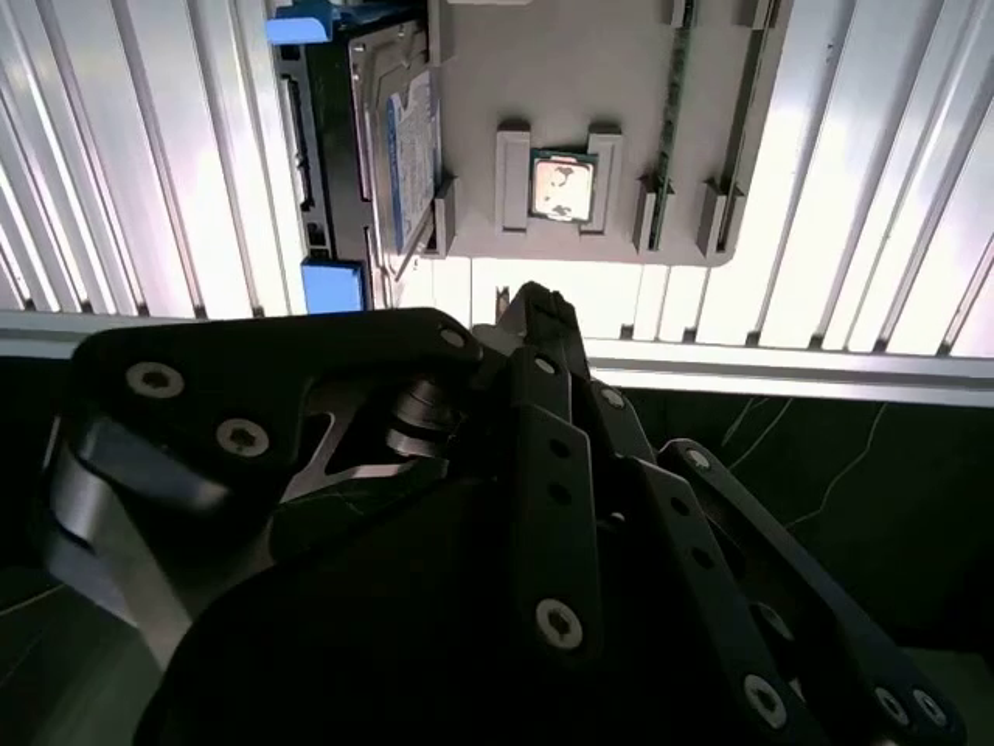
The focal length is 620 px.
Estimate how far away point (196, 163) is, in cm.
35.2
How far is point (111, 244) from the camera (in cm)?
38.2
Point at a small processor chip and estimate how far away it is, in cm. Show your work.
Pixel: (561, 174)
Opposite edges: (558, 219), (565, 154)
Size in pixels = √((565 - 558)² + (219 - 154)²) = 65 px
True size ≈ 3.4 cm
Distance = focal length · true size / size in pixels = 620 · 3.4 / 65 = 32.4 cm
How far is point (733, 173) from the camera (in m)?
0.313
